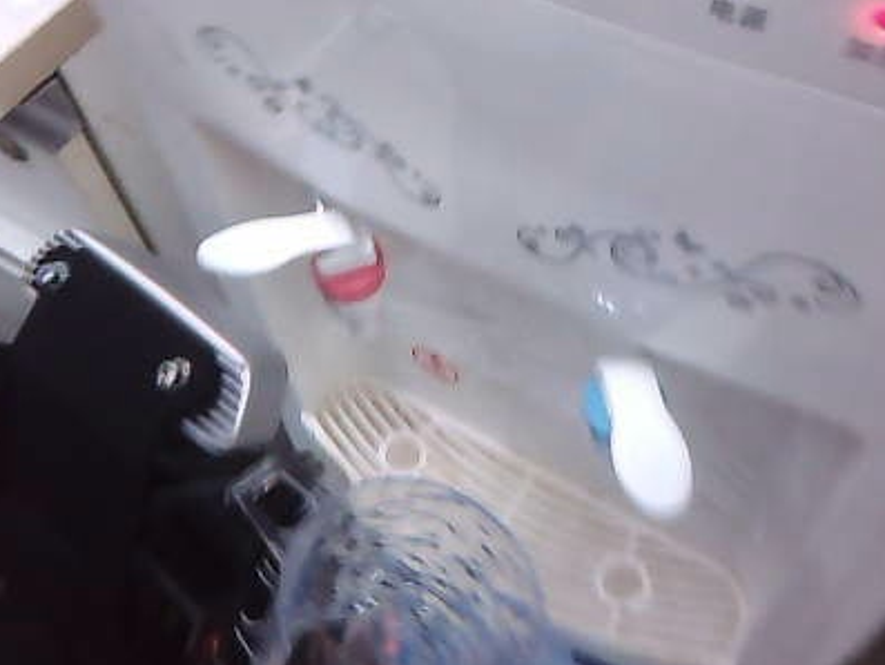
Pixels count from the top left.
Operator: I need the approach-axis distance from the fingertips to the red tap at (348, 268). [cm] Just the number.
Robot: 22.2
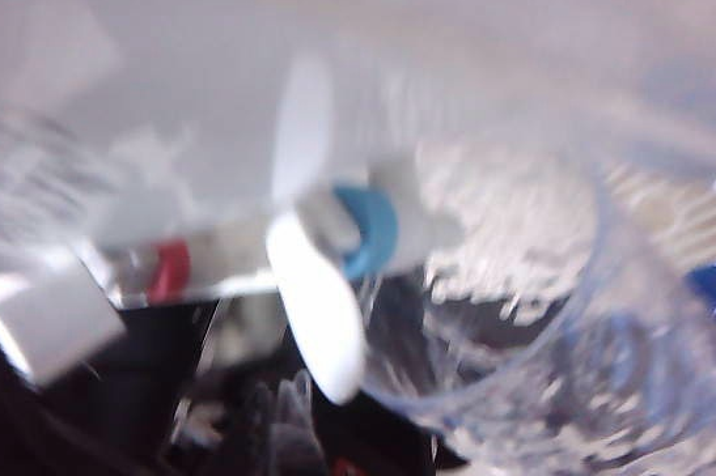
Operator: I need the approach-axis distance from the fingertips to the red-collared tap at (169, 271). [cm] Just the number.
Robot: 10.2
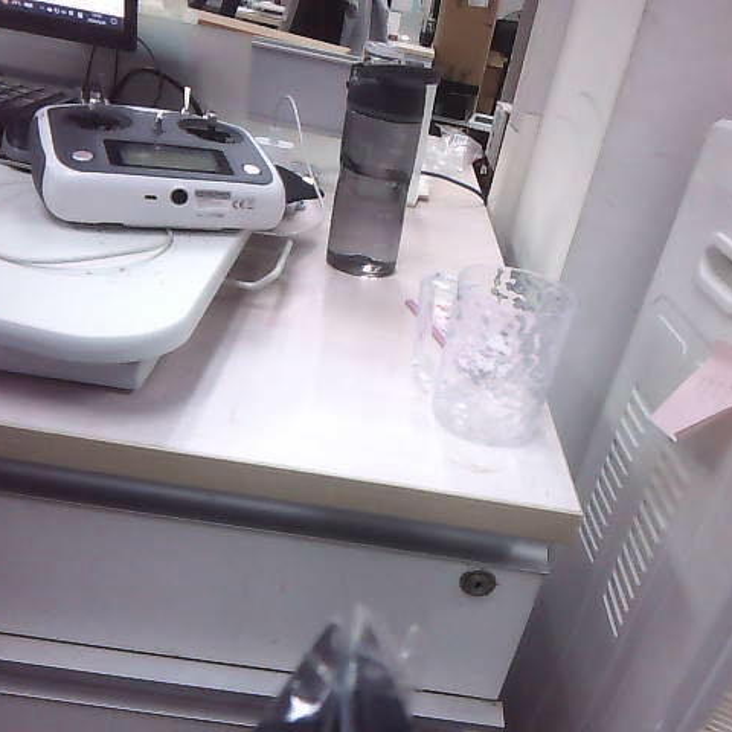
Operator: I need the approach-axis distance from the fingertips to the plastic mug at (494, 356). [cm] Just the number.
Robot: 31.0
